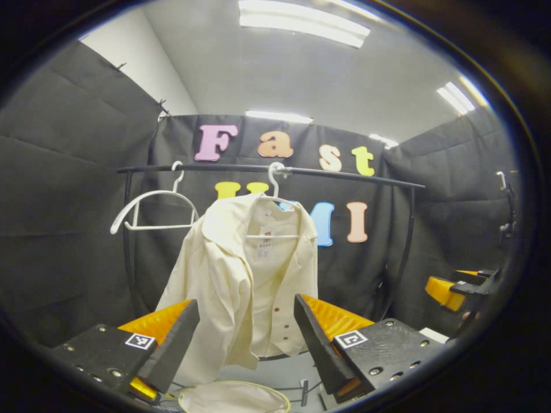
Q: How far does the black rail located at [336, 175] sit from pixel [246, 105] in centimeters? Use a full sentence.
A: The vector from pixel [246, 105] to the black rail located at [336, 175] has a length of 293 cm.
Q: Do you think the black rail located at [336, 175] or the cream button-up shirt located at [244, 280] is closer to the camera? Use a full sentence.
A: Checking the black rail located at [336, 175] against the cream button-up shirt located at [244, 280], the one with less depth is the cream button-up shirt.
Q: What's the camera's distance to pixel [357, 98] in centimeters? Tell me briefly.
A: Along the camera's viewing axis, pixel [357, 98] is 214 cm out.
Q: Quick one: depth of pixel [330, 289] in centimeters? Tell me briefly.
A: Pixel [330, 289] sits 111 cm from the camera.
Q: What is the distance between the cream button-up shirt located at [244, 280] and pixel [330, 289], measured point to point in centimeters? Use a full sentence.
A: The actual distance between the cream button-up shirt located at [244, 280] and pixel [330, 289] is close to 108 cm.
